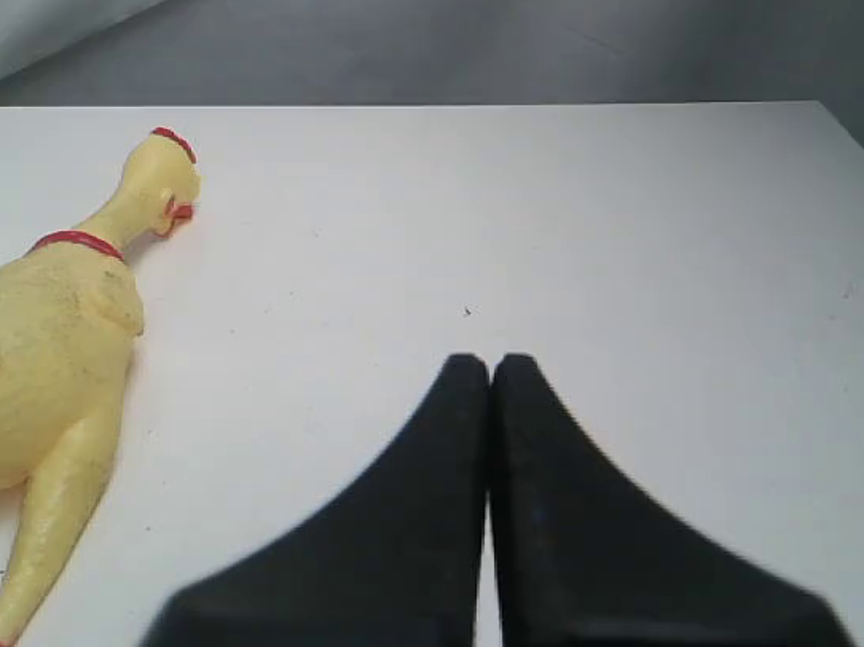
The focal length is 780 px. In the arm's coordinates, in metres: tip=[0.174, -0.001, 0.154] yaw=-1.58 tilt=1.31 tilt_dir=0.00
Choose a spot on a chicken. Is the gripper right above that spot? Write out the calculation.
Chicken: at (59, 345)
Spot straight below the gripper: below the picture
Error right in the picture ≈ -0.174 m
Error up in the picture ≈ 0.161 m
Picture right, in the arm's axes = (cos(yaw), sin(yaw)) = (cos(-1.58), sin(-1.58)) = (-0.009, -1.000)
Picture up, in the arm's axes = (-sin(yaw), cos(yaw)) = (1.000, -0.009)
Move = error right · picture right + error up · picture up = -0.174 · (-0.009, -1.000) + 0.161 · (1.000, -0.009) = (0.163, 0.173) m
New position = tip + move = (0.174, -0.001) + (0.163, 0.173) = (0.337, 0.172) m
Distance to move = √(0.163² + 0.173²) = 0.238 m
Lined up (within 0.02 m)? 0.238 ≥ 0.02, so no
